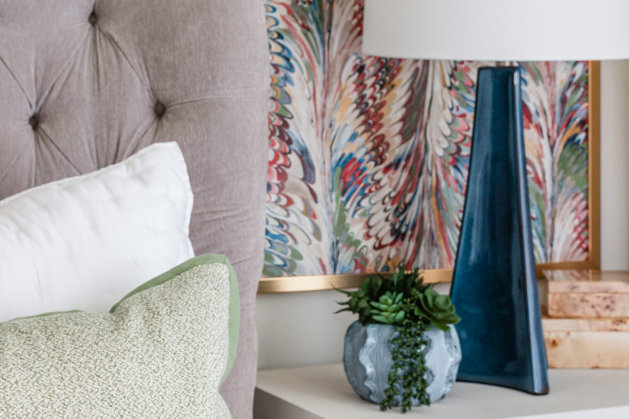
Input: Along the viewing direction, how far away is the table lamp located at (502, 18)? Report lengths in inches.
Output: 88.6 in
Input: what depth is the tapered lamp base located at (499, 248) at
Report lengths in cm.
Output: 235.3 cm
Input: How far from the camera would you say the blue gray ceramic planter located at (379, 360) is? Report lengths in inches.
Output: 88.0 in
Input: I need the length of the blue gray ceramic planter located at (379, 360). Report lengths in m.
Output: 0.165 m
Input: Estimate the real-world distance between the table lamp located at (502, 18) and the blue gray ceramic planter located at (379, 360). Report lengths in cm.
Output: 51.9 cm
